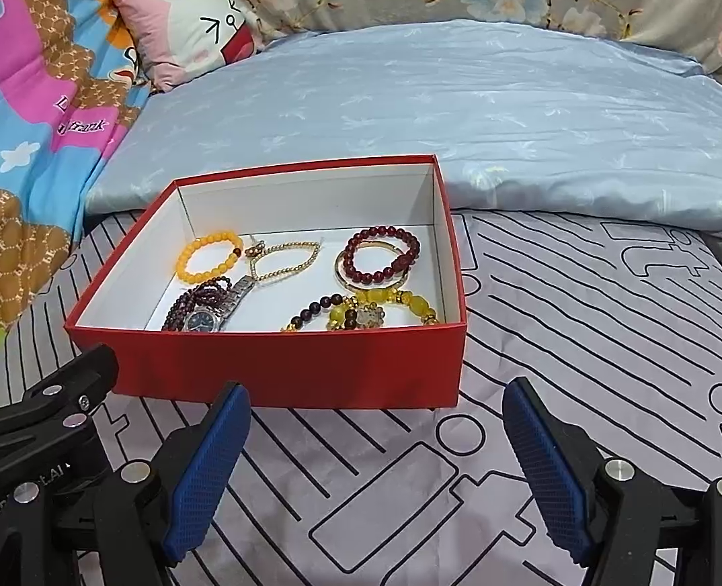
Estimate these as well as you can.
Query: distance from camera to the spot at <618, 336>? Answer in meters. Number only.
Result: 0.24
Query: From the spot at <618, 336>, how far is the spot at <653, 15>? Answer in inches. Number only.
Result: 41
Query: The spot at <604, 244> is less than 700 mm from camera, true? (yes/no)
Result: yes
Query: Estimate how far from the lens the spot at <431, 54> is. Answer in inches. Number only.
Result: 29
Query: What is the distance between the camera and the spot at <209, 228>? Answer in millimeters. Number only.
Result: 369
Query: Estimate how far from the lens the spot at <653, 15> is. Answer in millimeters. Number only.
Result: 684
